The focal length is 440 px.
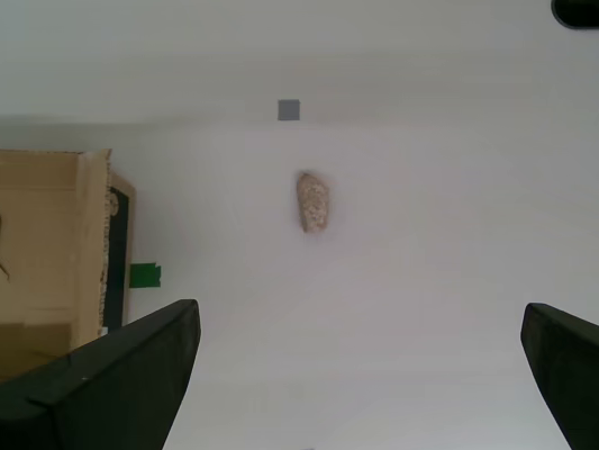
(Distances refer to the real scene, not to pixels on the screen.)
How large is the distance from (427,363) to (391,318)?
6.0 cm

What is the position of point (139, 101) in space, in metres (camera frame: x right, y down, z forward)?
(-0.179, -0.138, 0.509)

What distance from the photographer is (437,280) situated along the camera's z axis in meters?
0.473

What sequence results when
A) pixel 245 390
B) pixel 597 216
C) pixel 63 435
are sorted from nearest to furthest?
pixel 63 435 < pixel 245 390 < pixel 597 216

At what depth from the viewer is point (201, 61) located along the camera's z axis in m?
0.519

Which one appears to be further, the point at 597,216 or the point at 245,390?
the point at 597,216

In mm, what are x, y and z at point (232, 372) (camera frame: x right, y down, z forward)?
(-69, 153, 453)

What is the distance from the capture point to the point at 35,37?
52.2 centimetres

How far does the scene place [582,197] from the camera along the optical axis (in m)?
0.491

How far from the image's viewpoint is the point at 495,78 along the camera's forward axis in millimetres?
520

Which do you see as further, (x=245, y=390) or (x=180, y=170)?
(x=180, y=170)

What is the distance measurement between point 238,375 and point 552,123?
45.9cm

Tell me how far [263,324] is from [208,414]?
0.105m

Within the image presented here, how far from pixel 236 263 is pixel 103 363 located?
40.6 cm

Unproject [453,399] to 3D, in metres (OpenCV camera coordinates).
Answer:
(0.162, 0.184, 0.447)

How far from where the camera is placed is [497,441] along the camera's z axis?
1.436ft

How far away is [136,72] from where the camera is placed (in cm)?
51.5

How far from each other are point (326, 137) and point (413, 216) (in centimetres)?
13.2

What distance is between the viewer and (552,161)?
500 mm

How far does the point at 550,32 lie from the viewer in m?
0.533

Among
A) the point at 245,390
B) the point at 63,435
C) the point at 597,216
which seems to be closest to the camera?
the point at 63,435

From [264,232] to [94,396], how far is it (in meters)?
0.416
